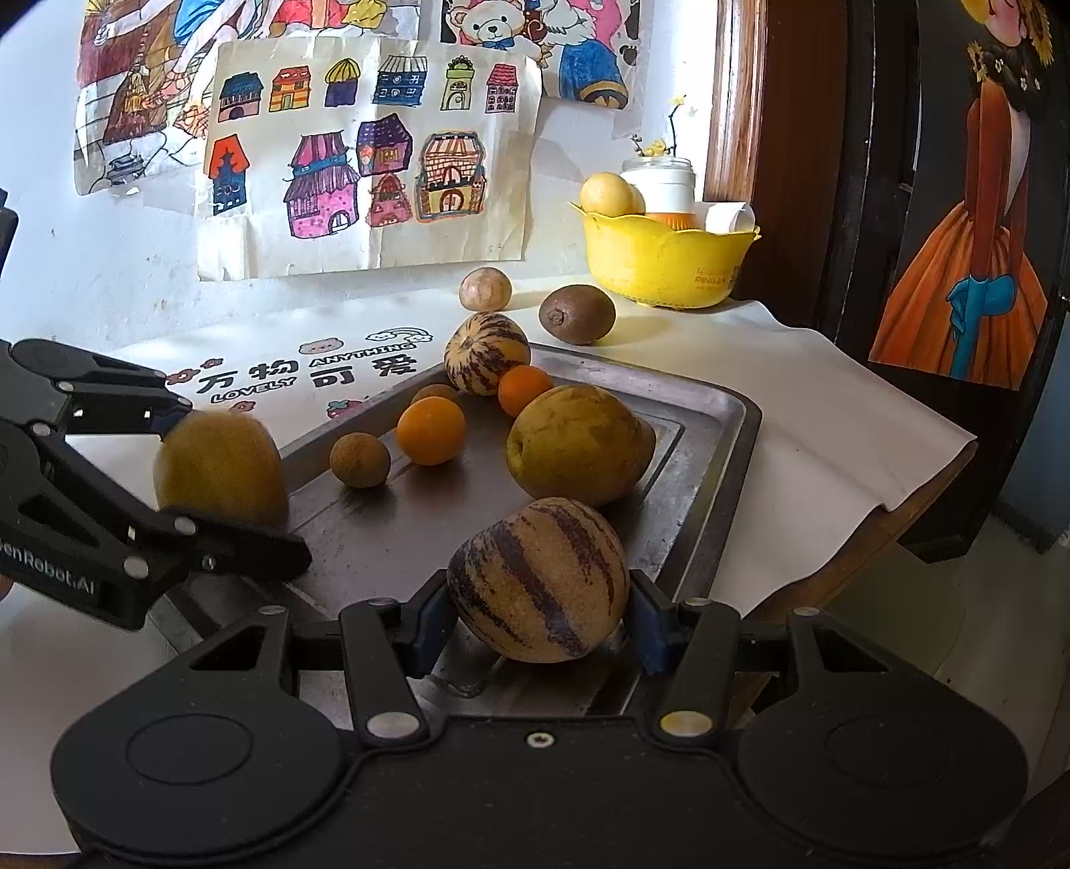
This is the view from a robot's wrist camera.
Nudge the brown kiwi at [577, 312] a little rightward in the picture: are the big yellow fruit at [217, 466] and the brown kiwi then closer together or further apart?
Further apart
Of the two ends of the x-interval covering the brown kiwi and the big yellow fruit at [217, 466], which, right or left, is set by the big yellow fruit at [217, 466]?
Left
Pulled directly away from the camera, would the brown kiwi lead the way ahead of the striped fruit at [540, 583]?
Yes
